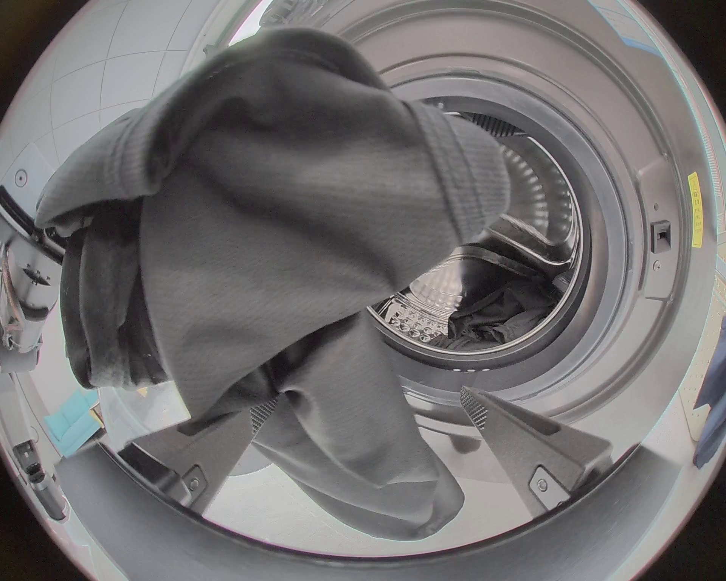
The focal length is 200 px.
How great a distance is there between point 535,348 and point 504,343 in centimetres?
5.6

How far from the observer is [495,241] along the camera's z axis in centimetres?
34.6

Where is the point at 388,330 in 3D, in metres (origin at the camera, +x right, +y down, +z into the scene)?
(0.039, 0.065, 0.306)

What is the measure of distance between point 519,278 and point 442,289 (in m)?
0.18

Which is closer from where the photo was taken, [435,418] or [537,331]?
[537,331]

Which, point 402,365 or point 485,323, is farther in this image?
point 485,323

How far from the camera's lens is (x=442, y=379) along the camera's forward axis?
237 millimetres

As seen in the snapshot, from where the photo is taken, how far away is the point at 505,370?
0.20 metres

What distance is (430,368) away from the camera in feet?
0.86

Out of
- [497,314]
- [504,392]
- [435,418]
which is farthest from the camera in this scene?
[497,314]

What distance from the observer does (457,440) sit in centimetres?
23.3

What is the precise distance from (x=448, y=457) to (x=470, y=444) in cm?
7.6

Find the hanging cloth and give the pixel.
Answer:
(286,250)

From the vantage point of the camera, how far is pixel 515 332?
0.23 m

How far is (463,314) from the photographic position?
387 mm

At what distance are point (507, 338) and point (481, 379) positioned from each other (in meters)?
0.07

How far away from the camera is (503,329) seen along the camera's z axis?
24.5 centimetres

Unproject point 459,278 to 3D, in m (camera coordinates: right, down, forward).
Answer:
(0.224, -0.026, 0.432)
